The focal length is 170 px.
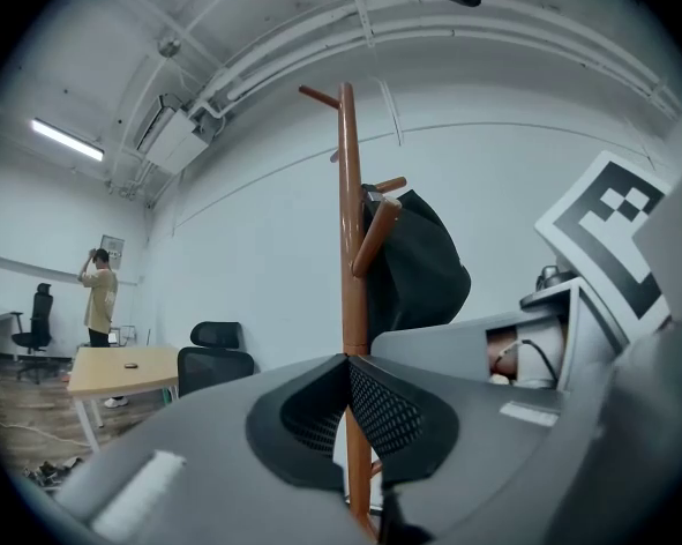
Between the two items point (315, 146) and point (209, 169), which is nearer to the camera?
point (315, 146)

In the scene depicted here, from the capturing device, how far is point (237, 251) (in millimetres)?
1114

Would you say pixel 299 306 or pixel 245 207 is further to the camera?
pixel 245 207

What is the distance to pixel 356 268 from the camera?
0.160 metres

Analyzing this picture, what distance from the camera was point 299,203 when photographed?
959mm

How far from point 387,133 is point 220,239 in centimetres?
138.7

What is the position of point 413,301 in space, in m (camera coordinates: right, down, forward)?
(0.063, 0.026, 0.143)

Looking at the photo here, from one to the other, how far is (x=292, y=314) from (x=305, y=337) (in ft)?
0.440

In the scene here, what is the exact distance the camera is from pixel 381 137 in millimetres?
830

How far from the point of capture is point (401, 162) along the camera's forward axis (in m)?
0.765

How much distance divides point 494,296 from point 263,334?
112.6 centimetres

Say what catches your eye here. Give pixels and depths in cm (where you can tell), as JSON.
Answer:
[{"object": "person", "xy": [98, 297]}, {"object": "cap", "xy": [418, 267], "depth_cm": 14.7}, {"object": "pole", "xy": [346, 208], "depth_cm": 17.4}]

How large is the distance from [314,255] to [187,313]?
144.6 cm

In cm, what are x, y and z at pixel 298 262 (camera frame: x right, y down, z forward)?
(-22.3, -5.1, 89.3)

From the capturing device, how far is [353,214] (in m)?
0.171

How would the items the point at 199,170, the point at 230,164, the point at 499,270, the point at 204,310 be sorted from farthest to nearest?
the point at 199,170 → the point at 230,164 → the point at 204,310 → the point at 499,270

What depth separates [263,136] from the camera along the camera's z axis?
4.249 ft

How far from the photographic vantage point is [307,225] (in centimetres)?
90.8
